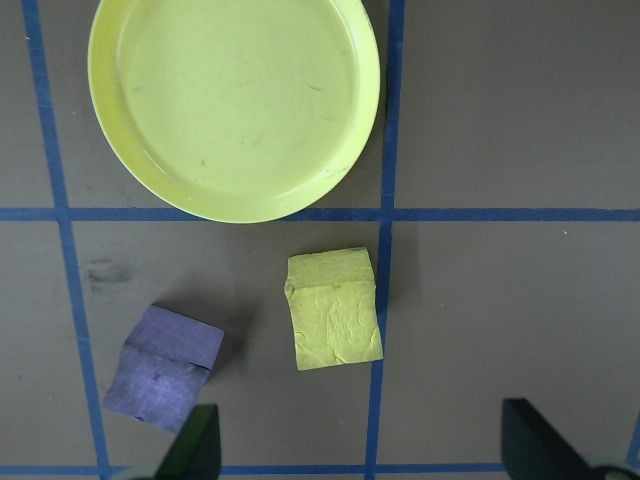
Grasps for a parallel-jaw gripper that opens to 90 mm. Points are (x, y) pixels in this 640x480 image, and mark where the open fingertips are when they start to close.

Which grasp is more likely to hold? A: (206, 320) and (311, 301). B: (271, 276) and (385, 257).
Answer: B

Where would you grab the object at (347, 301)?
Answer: [[280, 311], [387, 298]]

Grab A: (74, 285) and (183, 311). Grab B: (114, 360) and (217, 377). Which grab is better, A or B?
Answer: B

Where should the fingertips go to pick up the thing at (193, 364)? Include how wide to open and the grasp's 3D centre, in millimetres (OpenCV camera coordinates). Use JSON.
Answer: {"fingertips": [[113, 349], [218, 382]], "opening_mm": 81, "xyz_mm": [-118, 95, 348]}

